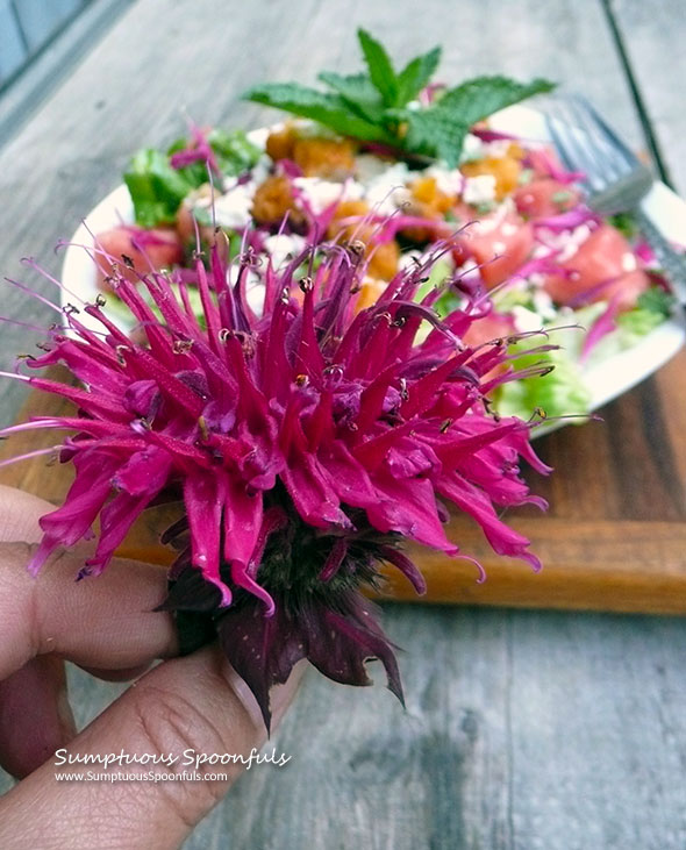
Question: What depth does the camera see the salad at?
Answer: Around 388 mm

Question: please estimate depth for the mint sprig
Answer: Around 413 mm

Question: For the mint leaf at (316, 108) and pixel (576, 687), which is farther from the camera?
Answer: The mint leaf at (316, 108)

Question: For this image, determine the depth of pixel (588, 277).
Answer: Around 383 mm

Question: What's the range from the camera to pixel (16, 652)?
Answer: Around 254 mm

